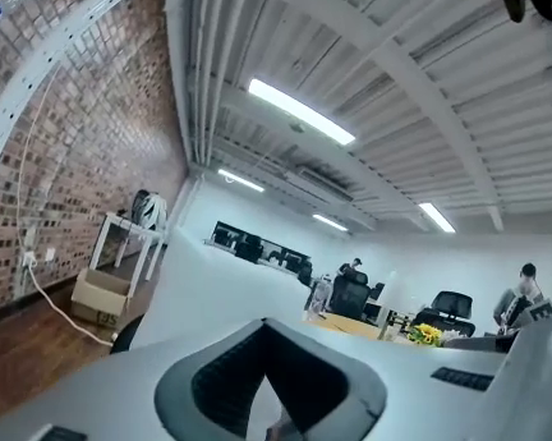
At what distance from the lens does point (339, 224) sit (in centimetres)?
457.4

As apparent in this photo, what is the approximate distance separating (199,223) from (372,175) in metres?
3.745

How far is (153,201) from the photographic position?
192.3 centimetres

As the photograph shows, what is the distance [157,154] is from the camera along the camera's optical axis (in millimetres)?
2506

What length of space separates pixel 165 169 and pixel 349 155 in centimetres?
329.9

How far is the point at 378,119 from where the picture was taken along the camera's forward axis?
87.85 inches

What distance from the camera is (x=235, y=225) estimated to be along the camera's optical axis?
430.5 cm

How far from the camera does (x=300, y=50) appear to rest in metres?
1.660

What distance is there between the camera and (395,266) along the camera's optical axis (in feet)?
14.115

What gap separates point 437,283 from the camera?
135.86 inches

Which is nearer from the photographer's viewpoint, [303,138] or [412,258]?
[303,138]

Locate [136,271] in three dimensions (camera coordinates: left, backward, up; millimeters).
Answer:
(1495, -1765, -559)

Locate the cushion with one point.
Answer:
(215,276)

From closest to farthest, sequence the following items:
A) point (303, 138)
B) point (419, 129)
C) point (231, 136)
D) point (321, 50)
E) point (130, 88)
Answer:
point (130, 88) < point (321, 50) < point (419, 129) < point (303, 138) < point (231, 136)

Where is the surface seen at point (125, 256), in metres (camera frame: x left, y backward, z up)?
(2.576, -2.792, -0.632)

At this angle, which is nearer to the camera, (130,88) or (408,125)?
(130,88)

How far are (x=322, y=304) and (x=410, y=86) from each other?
194.7 centimetres

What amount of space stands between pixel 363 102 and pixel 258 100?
1.481 metres
